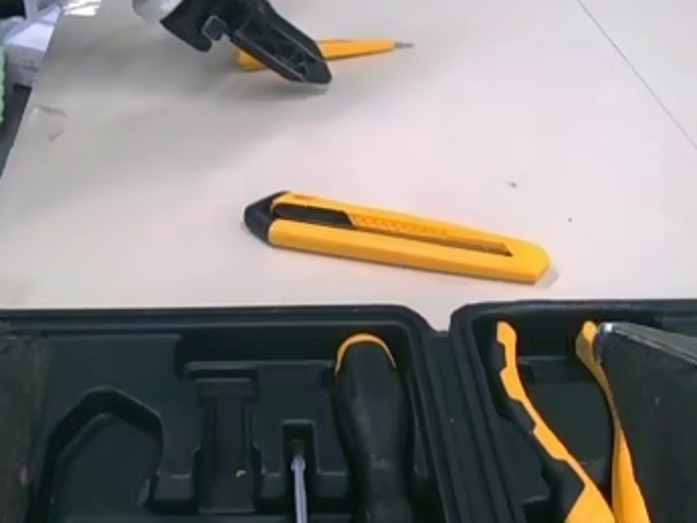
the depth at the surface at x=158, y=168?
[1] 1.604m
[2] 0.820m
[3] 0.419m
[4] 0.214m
[3]

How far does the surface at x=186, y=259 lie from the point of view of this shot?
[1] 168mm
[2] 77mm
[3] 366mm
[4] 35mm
[3]

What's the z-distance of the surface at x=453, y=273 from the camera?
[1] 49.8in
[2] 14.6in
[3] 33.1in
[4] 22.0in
[2]

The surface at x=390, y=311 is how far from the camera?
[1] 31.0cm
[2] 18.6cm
[1]

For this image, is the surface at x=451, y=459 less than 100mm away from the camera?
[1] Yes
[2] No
[2]

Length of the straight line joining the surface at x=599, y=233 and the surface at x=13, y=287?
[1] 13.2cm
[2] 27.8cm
[2]

